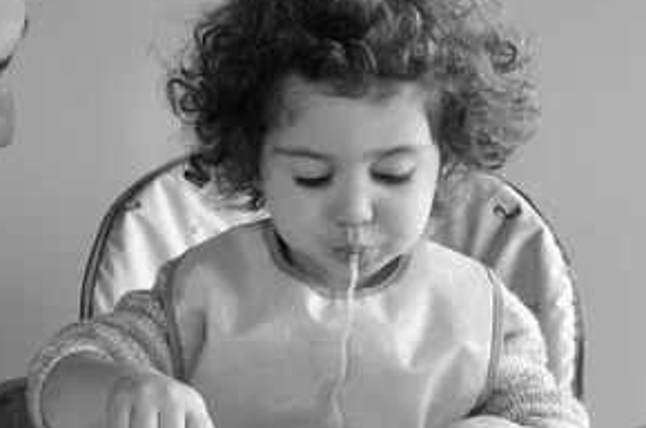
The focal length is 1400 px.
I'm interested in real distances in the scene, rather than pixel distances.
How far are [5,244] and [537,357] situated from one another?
113 centimetres

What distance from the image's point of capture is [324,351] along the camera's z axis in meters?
1.22

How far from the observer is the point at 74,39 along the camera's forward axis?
2.10 metres

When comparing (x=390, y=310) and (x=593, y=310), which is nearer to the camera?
(x=390, y=310)

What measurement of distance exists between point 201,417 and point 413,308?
27cm

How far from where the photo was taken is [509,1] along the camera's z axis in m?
2.01

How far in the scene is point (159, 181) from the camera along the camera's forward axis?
161cm

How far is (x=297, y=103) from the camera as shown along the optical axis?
4.00 feet

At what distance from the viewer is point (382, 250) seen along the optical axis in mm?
1228

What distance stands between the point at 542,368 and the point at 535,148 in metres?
0.80

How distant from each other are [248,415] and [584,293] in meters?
0.96

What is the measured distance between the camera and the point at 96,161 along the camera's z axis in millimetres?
2124

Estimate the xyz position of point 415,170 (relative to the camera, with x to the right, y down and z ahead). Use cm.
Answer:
(8, -4, 121)

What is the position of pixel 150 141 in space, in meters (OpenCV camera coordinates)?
(-0.26, -0.11, 2.10)

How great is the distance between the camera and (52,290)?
7.11 feet

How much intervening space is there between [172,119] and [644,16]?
27.3 inches

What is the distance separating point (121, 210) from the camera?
1587 mm

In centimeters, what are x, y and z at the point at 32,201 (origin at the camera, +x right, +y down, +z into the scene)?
(-46, -2, 217)

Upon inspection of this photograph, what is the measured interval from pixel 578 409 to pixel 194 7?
105 cm

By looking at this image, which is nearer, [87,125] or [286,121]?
[286,121]
